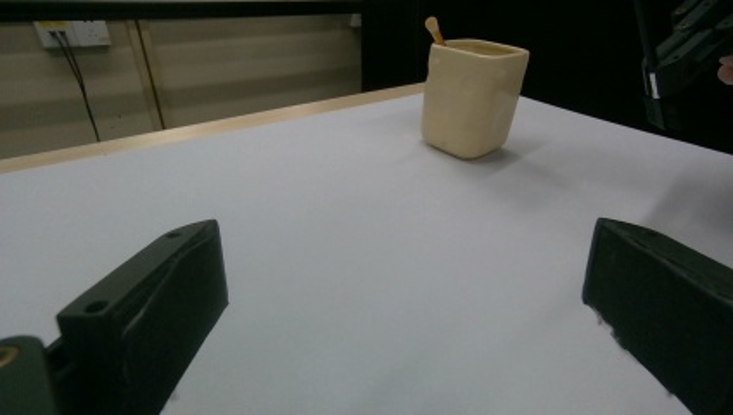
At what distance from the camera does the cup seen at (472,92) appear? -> Approximately 365 mm
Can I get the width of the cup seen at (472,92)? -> Approximately 97 mm
